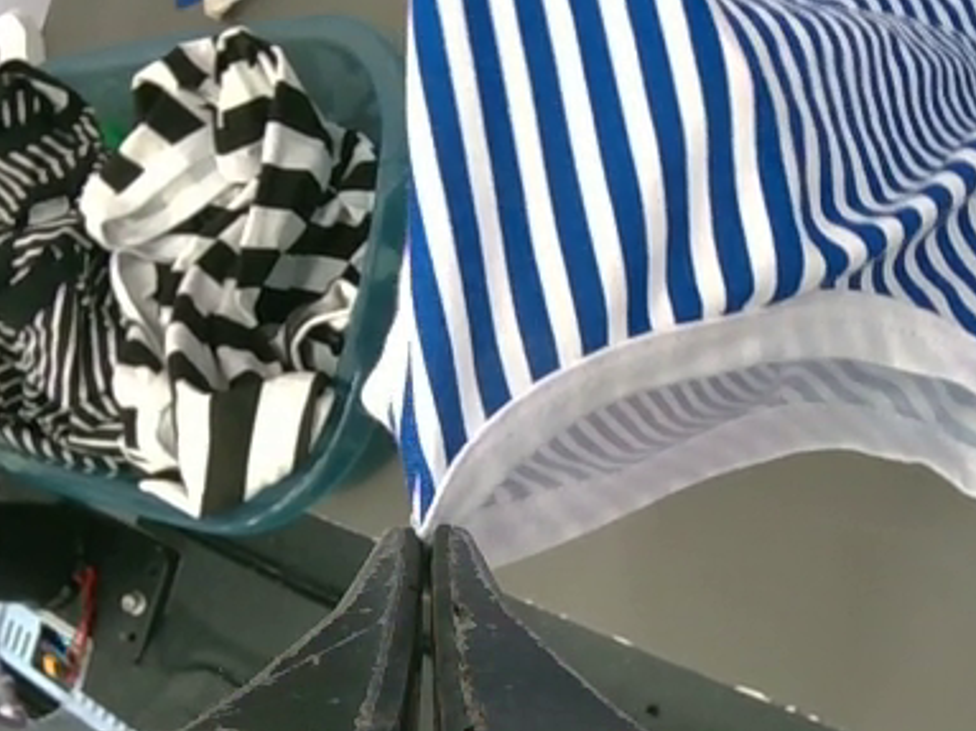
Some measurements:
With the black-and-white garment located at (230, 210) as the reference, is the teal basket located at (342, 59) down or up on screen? up
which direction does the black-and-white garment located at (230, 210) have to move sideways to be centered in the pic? right
